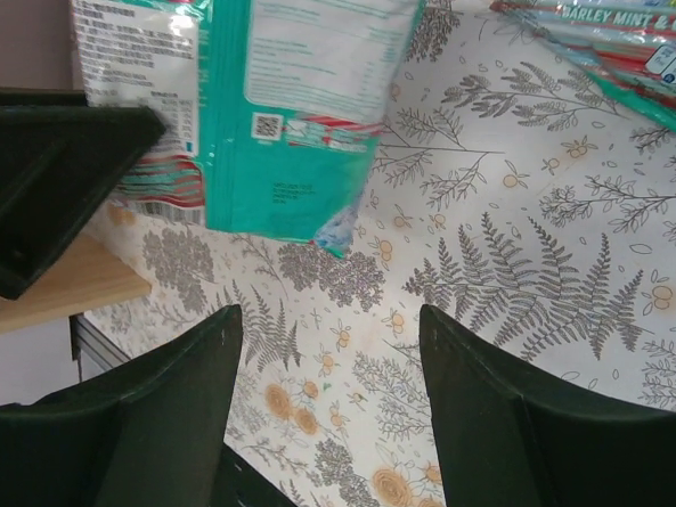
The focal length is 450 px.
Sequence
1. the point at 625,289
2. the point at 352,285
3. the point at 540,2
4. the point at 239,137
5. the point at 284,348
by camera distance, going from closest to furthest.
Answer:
the point at 239,137 < the point at 540,2 < the point at 625,289 < the point at 352,285 < the point at 284,348

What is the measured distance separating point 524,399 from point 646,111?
0.22 meters

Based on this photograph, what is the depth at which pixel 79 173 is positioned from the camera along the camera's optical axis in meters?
0.17

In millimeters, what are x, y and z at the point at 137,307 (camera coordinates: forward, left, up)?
(641, 290, -78)

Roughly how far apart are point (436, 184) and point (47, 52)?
23.75 inches

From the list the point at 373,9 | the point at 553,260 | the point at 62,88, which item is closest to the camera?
the point at 373,9

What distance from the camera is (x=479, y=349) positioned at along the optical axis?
10.2 cm

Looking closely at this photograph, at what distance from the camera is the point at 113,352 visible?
0.72 metres

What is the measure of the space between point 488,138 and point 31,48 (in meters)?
0.63

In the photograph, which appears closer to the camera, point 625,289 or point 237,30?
point 237,30

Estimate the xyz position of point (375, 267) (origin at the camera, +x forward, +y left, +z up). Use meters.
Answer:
(0.368, -0.031, -0.011)

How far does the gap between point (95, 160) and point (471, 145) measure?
0.749 feet

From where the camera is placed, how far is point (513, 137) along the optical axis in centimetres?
28.4

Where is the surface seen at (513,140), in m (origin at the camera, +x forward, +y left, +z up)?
(0.285, -0.111, 0.072)

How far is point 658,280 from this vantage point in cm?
25.1

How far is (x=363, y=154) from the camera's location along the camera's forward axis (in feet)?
0.66

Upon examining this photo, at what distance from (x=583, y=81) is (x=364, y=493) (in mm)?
388

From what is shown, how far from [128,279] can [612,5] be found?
59.2 centimetres

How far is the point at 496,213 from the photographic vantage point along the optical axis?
0.983 ft

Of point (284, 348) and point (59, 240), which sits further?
point (284, 348)

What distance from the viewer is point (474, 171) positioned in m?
0.30

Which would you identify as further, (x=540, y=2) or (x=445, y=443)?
(x=540, y=2)

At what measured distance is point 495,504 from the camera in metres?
0.08
